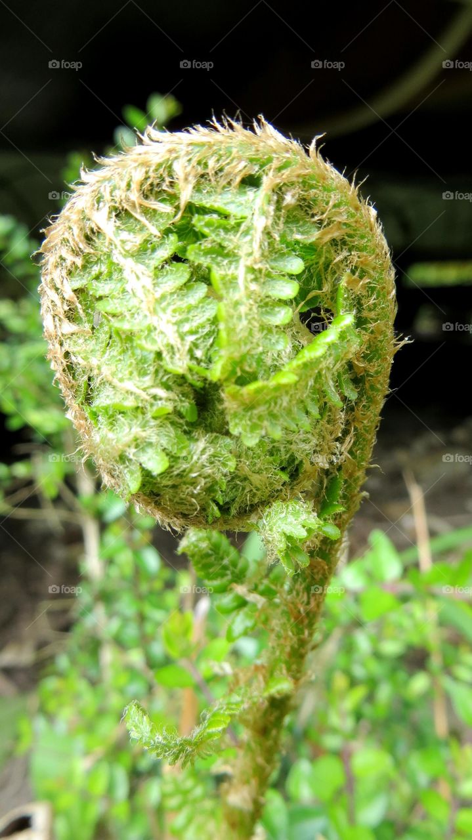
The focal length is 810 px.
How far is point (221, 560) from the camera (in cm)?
8.7
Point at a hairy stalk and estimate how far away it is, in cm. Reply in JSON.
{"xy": [297, 627], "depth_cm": 8.2}
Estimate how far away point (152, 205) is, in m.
0.066
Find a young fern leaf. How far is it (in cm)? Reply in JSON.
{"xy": [176, 741], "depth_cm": 7.4}
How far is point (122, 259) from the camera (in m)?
0.066
